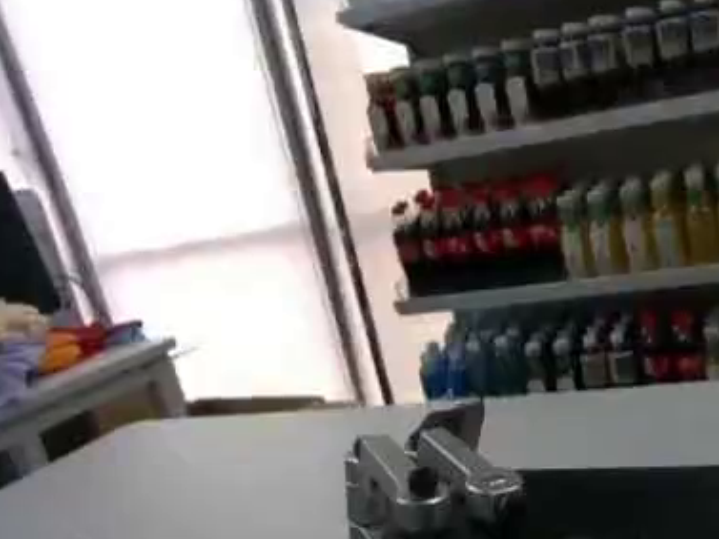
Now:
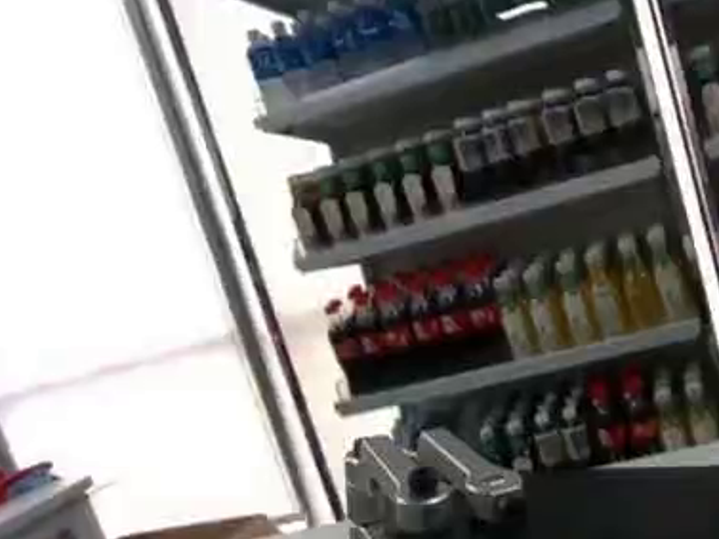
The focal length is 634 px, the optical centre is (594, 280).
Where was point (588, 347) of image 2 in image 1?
[643, 276]
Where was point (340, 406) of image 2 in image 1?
[399, 305]
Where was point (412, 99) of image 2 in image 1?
[493, 6]
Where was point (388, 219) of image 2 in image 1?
[459, 127]
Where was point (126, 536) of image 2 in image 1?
[202, 399]
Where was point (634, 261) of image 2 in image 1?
[699, 195]
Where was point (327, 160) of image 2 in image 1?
[403, 61]
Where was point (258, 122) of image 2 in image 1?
[340, 16]
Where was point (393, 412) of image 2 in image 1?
[448, 316]
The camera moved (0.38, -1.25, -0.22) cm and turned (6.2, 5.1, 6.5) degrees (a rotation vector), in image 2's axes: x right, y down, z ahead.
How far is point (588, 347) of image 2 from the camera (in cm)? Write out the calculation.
Same point in image 1: (643, 276)
Lens distortion: small
Without the rotation = (643, 276) rotated by (-6.2, -5.1, -6.5) degrees = (590, 342)
Disparity in y = 342 - 347 = -5 px, too small to triangulate
Estimated depth ≈ 139.3 cm
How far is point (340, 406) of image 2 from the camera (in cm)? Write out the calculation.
Same point in image 1: (399, 305)
Lens distortion: small
Without the rotation = (399, 305) rotated by (-6.2, -5.1, -6.5) degrees = (341, 402)
Disparity in y = 402 - 406 = -4 px, too small to triangulate
Estimated depth ≈ 151.4 cm
